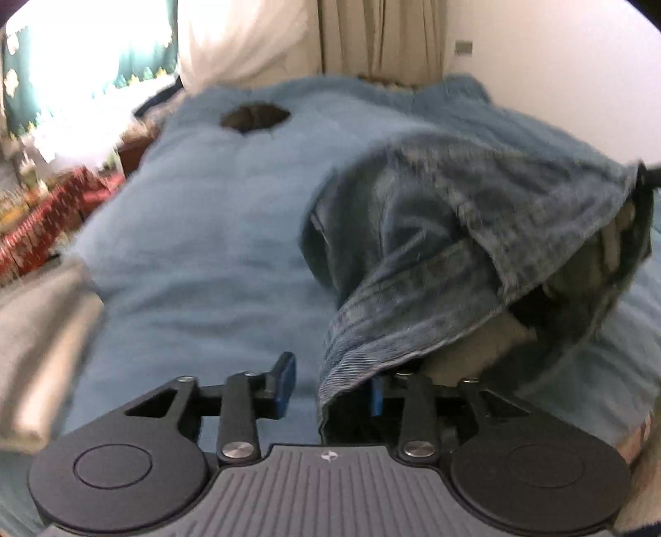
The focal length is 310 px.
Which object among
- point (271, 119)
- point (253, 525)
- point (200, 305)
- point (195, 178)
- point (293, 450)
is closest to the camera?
point (253, 525)

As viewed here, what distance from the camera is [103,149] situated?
1524 millimetres

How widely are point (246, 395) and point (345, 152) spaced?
25.51 inches

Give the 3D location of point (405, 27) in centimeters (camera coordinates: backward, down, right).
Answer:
(-123.5, -144.4, 44.1)

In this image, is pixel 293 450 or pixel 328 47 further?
pixel 328 47

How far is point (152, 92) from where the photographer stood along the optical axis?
1.374m

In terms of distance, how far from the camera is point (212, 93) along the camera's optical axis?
4.047ft

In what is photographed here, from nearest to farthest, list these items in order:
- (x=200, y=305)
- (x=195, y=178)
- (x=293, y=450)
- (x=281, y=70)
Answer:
(x=293, y=450) → (x=200, y=305) → (x=195, y=178) → (x=281, y=70)

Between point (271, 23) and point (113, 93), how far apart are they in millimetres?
1062

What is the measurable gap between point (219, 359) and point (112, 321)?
0.161 m

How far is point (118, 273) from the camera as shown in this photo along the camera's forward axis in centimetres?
36.3

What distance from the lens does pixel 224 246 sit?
40.6 centimetres

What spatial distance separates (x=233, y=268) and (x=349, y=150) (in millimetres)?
429

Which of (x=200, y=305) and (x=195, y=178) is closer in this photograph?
(x=200, y=305)

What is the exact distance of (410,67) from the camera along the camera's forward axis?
4.671 feet

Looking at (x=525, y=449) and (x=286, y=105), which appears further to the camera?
(x=286, y=105)

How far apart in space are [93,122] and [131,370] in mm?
2128

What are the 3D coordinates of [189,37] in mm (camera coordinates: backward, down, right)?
(-1176, -1389, -787)

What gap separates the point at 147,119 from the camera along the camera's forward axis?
1391mm

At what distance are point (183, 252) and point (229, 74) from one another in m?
1.551

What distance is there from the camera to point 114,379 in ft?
0.713

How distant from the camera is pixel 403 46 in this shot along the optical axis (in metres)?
1.332

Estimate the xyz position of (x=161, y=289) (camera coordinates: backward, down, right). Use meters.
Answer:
(-0.334, 0.009, -0.203)
